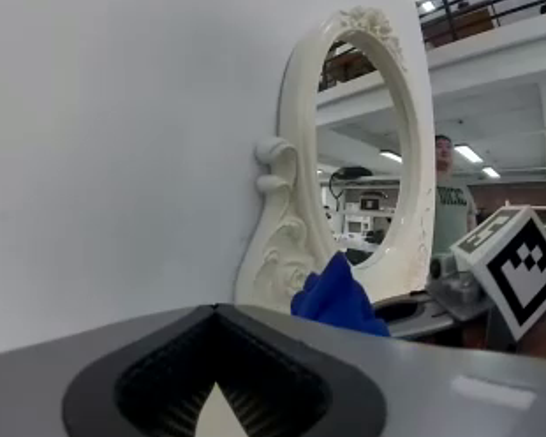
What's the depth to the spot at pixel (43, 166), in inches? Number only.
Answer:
9.9
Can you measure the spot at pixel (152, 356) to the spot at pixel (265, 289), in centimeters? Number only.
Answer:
37.2
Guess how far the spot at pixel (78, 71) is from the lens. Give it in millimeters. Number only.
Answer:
258
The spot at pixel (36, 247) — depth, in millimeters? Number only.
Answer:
255
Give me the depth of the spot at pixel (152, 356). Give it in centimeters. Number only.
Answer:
6.9
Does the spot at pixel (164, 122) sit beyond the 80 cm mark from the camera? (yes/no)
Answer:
no
